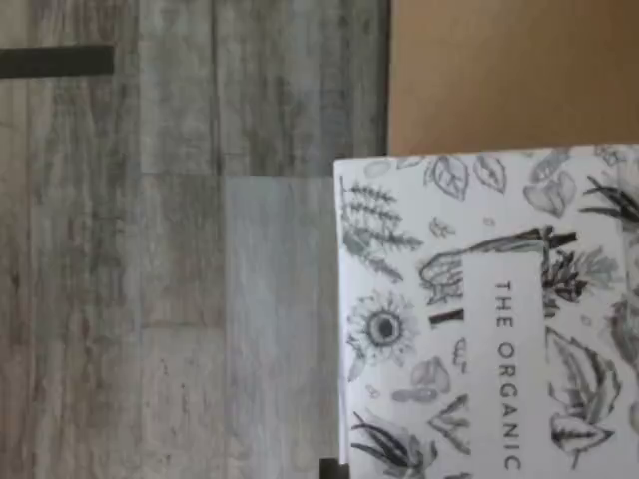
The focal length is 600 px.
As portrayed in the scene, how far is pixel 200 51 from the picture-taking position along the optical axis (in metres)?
0.381

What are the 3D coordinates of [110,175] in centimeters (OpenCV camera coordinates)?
(-13.9, -4.8, 38.5)

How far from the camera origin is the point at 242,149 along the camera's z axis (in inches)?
15.10

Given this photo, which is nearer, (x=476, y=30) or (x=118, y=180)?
(x=476, y=30)

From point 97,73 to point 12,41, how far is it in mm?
58

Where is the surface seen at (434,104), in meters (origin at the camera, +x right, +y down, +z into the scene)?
(0.054, -0.074, 0.307)

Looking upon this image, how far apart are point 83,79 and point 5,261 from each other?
127mm

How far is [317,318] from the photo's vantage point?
0.387 metres

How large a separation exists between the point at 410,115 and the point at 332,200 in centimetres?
9.4

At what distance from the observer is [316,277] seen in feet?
1.267

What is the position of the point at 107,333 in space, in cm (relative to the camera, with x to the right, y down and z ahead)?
(-14.2, 5.3, 38.9)

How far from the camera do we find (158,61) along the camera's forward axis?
38.2cm

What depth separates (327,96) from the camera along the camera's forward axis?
38.2cm

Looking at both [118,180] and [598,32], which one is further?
[118,180]

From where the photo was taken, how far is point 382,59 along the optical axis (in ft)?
1.248

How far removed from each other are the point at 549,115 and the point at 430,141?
0.060 metres

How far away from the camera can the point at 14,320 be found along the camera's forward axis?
39.0 cm

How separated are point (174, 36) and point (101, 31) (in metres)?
0.046

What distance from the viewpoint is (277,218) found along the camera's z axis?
15.16 inches

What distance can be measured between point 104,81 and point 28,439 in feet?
0.771

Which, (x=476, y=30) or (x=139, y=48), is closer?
(x=476, y=30)
